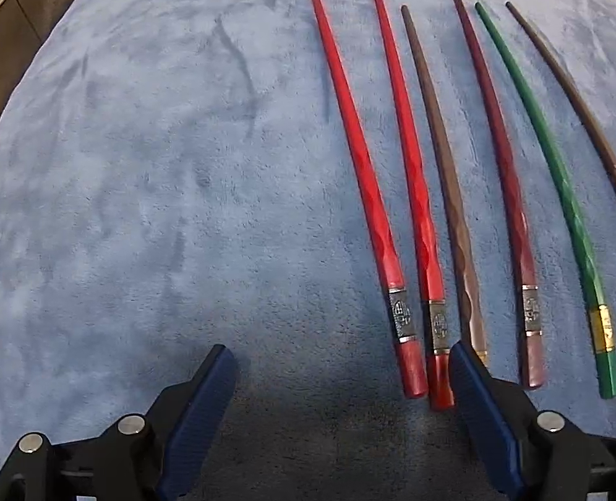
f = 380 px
[request] What depth does the camera see point column 107, row 147 at?
[reply] 17.3 centimeters
[request] I want to know how far point column 595, row 202 is from the camera.
[reply] 14.3 centimeters
[request] In this picture, how far from the camera is point column 235, row 194?
[reply] 15.7 centimeters
[request] depth of point column 406, row 121
[reply] 16.0 centimeters
[request] Let me know the depth of point column 312, row 397.
[reply] 12.7 centimeters
[request] Camera-wise, point column 587, row 106 or point column 119, row 331, which is closer?
[reply] Point column 119, row 331
[request] What's the straight distance from point column 235, row 194 over to point column 119, row 331?
[reply] 7.5 centimeters
